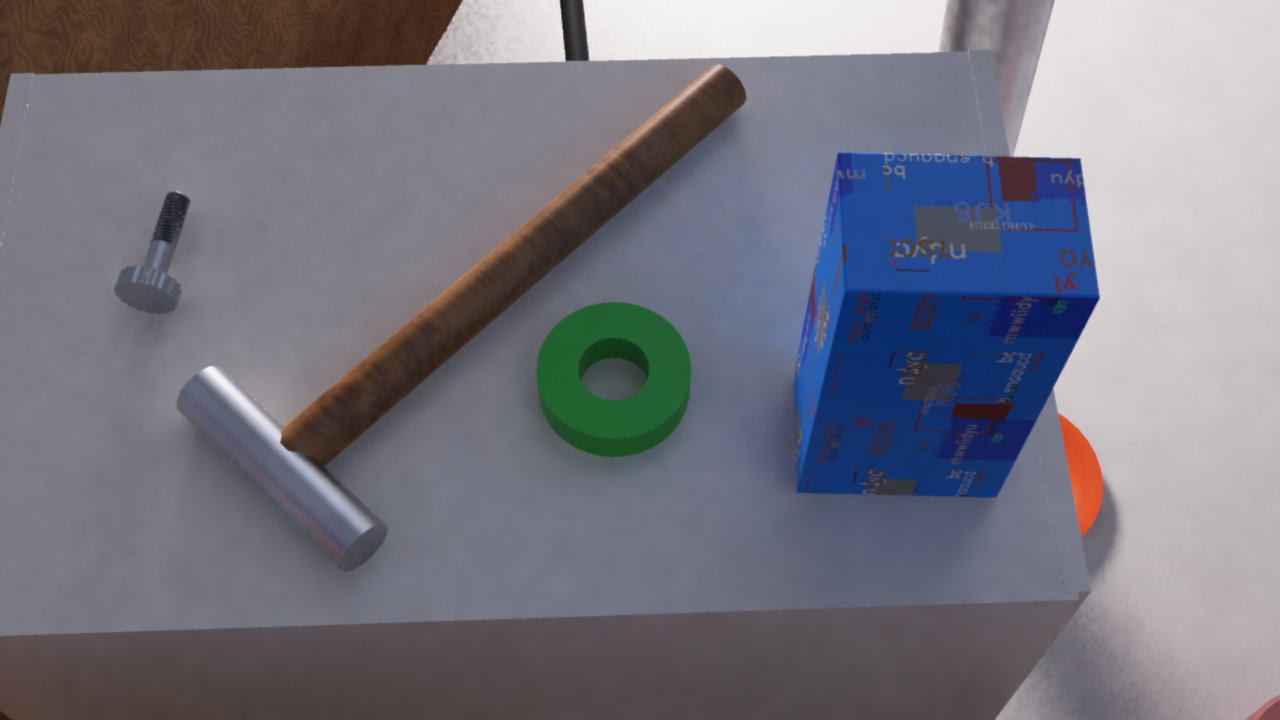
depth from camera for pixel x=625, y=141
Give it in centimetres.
75.5 cm
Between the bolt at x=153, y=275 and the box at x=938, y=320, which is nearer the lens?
the box
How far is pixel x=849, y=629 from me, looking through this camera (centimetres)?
69.1 cm
